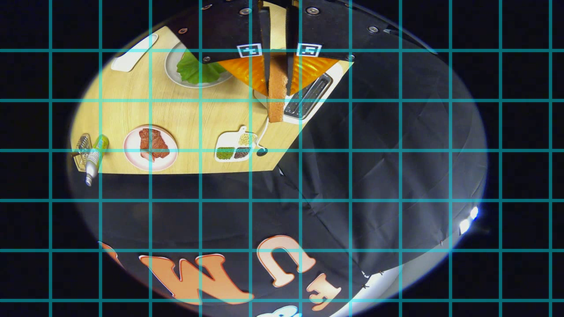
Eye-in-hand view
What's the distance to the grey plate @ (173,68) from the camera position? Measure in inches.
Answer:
8.3
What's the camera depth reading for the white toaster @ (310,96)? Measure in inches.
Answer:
12.5
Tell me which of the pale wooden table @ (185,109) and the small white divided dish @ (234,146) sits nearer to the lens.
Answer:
pale wooden table
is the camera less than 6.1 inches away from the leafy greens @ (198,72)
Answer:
no
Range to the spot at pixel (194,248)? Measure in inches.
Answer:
14.1
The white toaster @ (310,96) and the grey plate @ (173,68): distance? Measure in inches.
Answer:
13.7
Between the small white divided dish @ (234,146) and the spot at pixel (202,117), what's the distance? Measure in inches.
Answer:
7.5
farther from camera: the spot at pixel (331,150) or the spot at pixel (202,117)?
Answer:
spot at pixel (331,150)
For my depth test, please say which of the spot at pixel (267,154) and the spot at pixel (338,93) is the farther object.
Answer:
spot at pixel (338,93)
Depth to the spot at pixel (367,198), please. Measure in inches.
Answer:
30.5
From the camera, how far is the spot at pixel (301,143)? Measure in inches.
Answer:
44.2
